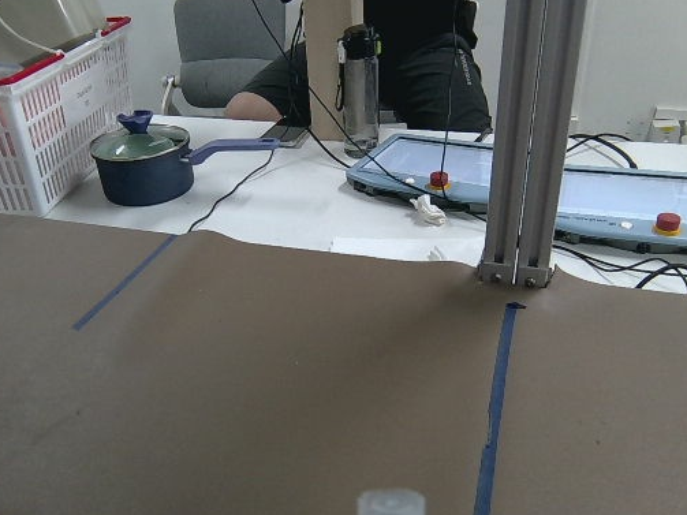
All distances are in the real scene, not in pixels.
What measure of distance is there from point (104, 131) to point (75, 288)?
634 mm

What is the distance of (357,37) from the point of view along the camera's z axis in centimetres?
111.7

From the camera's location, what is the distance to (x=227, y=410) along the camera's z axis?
1.654 feet

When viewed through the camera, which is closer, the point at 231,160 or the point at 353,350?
the point at 353,350

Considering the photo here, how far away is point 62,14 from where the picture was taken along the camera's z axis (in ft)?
3.743

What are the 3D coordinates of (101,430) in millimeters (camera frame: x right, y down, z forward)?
(-190, 136, 491)

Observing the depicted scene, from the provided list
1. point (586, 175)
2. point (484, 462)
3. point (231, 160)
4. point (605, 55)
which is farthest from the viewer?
point (605, 55)

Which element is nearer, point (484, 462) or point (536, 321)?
point (484, 462)

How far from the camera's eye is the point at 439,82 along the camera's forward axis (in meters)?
1.455

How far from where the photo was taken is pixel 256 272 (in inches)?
26.85

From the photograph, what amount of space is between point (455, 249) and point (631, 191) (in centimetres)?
29.9

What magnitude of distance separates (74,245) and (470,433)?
20.69 inches

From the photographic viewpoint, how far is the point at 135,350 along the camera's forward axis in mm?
575

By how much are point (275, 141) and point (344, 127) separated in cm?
19.4

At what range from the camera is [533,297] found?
2.021ft

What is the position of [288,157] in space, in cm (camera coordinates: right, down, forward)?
(-10.6, -19.3, 122.4)

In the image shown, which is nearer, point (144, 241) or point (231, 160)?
point (144, 241)

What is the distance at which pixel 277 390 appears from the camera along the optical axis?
52.2 centimetres

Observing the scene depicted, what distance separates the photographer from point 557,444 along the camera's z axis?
45.9 cm

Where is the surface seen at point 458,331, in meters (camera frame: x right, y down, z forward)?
(0.105, 0.068, 0.579)

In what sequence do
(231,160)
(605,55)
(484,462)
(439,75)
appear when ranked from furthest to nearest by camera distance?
(605,55) > (439,75) > (231,160) > (484,462)

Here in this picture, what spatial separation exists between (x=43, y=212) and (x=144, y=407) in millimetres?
639

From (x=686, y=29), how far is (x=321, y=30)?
5.100 ft
